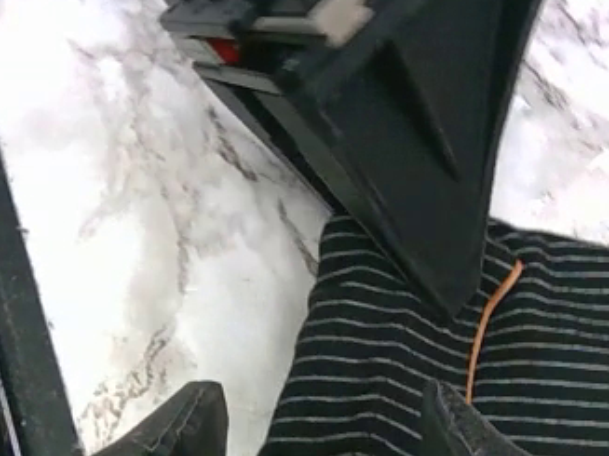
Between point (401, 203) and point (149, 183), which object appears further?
point (149, 183)

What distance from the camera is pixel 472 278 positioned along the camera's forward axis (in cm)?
18.9

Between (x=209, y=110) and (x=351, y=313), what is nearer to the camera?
(x=351, y=313)

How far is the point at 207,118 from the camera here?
0.24 meters

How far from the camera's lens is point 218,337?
0.685 ft

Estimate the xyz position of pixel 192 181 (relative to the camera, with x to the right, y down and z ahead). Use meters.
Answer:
(-0.034, -0.014, 0.230)

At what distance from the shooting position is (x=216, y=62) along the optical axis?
0.17 meters

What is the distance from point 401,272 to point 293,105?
0.06 m

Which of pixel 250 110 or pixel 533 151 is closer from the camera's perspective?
pixel 250 110

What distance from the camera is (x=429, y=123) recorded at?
162 mm

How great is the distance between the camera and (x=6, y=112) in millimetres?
244

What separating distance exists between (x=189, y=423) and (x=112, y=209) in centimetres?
12.5

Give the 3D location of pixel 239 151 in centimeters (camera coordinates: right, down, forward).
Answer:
(-2.0, -2.3, 23.4)

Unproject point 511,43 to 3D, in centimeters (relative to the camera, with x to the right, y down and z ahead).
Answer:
(4.7, -4.1, 16.6)

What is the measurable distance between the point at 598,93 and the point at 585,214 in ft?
0.14

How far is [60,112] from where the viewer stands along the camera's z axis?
24.3cm

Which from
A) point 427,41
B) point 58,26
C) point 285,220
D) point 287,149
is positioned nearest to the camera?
point 427,41

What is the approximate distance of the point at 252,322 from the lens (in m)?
0.21

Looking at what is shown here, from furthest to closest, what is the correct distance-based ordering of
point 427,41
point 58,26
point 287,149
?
point 58,26 → point 287,149 → point 427,41

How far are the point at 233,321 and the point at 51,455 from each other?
62mm

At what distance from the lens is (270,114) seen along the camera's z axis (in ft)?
0.58

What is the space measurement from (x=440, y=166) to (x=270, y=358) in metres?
0.07

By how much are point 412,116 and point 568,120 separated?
0.09 meters
